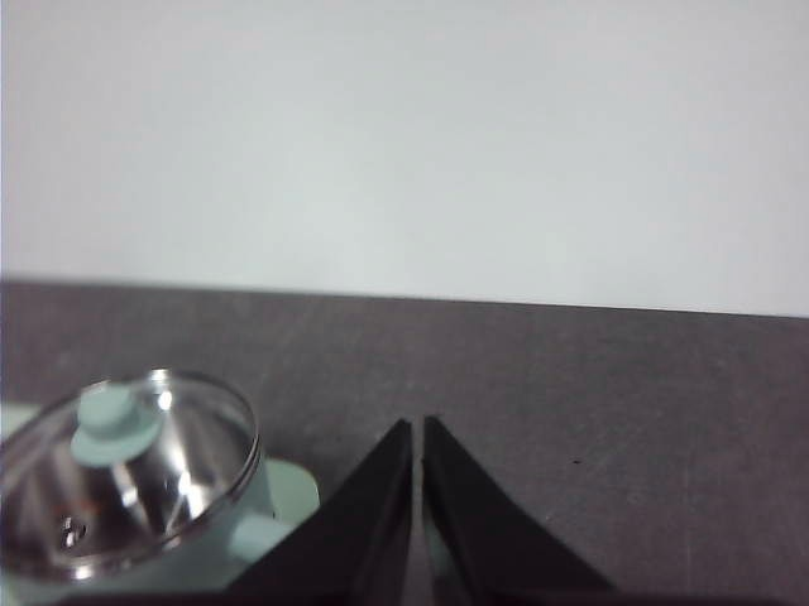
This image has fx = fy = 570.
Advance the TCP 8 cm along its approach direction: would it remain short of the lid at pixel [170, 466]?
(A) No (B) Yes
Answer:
B
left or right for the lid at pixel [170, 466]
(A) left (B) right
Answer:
A
